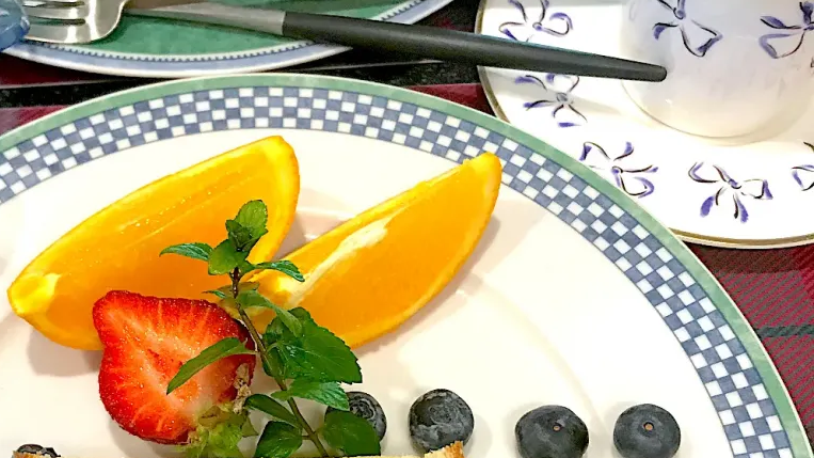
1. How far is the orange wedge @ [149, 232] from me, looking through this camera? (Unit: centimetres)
42.1
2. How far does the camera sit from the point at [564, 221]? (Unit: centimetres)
44.3
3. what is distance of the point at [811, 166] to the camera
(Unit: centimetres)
46.4
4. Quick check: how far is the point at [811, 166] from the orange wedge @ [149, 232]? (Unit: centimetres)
19.3
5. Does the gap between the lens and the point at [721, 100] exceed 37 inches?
Nope
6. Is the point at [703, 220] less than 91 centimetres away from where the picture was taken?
Yep
